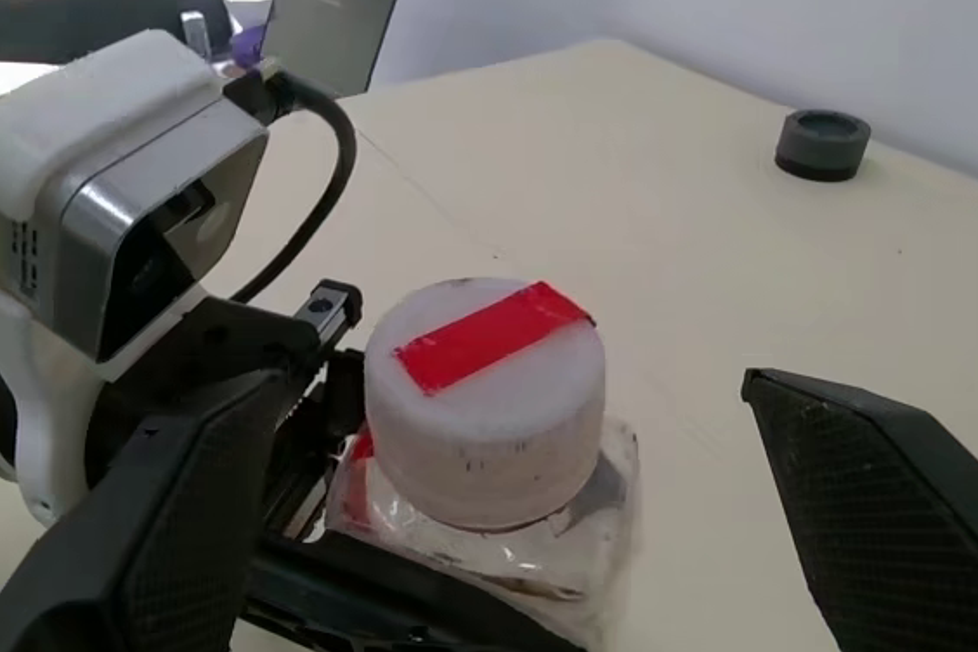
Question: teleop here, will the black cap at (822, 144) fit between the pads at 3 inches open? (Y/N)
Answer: Y

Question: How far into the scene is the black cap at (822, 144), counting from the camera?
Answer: 529 millimetres

